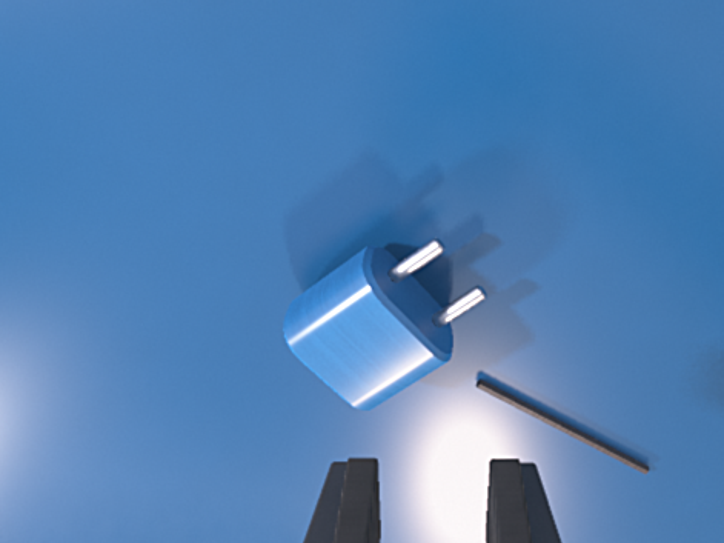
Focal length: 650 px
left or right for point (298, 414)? left
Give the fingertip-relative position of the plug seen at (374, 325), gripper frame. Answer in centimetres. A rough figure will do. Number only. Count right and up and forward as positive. (-2, +0, +5)
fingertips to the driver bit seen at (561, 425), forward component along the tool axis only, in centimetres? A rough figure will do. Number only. 8
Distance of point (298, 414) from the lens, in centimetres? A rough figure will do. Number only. 22
